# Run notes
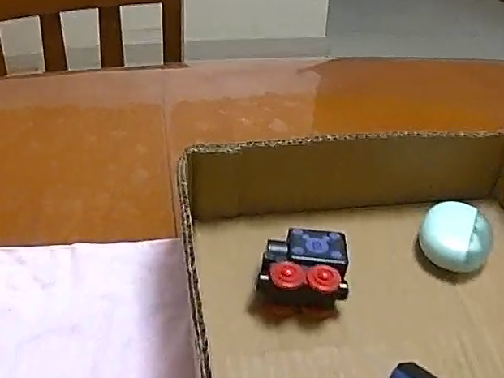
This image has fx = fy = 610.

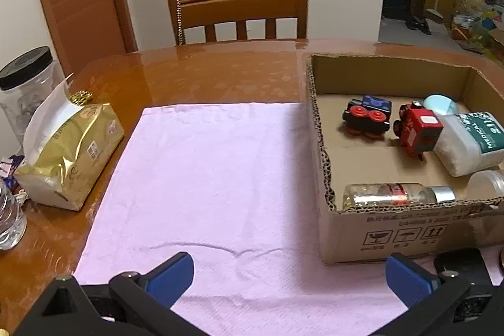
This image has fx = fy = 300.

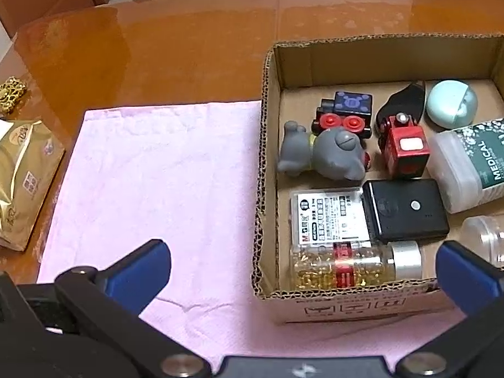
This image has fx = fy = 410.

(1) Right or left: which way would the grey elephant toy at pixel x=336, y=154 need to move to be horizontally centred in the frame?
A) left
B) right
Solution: A) left
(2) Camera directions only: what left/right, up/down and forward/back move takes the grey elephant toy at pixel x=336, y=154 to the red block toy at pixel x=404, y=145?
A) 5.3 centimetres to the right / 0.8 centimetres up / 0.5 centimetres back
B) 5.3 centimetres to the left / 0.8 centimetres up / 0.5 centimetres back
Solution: A) 5.3 centimetres to the right / 0.8 centimetres up / 0.5 centimetres back
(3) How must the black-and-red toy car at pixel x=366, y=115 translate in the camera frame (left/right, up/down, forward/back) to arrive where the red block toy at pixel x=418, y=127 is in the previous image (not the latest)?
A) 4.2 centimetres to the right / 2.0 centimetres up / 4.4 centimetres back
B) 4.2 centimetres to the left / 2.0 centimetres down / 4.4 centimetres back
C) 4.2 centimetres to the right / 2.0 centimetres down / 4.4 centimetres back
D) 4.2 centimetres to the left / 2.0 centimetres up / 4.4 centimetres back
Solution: C) 4.2 centimetres to the right / 2.0 centimetres down / 4.4 centimetres back
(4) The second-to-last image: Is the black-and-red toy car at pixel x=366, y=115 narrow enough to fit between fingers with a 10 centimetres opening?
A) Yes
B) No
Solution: A) Yes
